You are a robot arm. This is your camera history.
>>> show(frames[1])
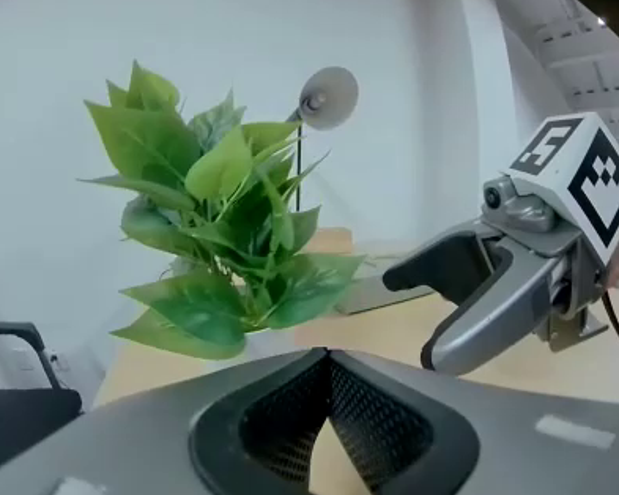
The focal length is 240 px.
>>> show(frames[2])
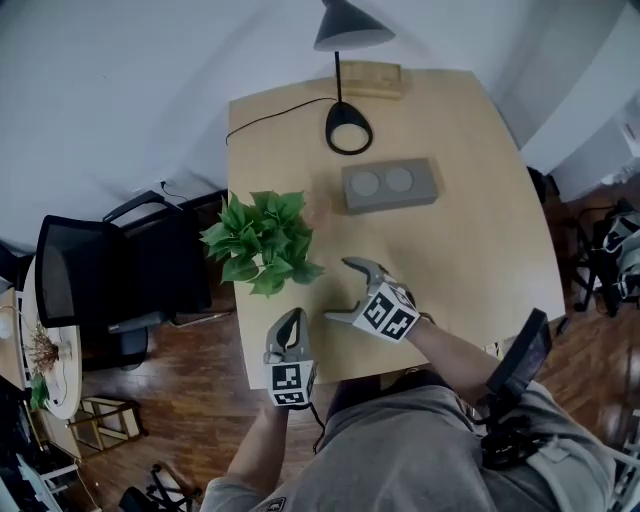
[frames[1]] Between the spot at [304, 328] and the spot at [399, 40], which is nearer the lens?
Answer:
Going with the spot at [304, 328].
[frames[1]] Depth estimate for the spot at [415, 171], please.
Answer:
Estimated at 1096 millimeters.
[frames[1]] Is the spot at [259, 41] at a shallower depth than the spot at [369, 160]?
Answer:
Yes.
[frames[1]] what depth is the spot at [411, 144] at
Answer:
The spot at [411, 144] sits about 1065 millimeters away.
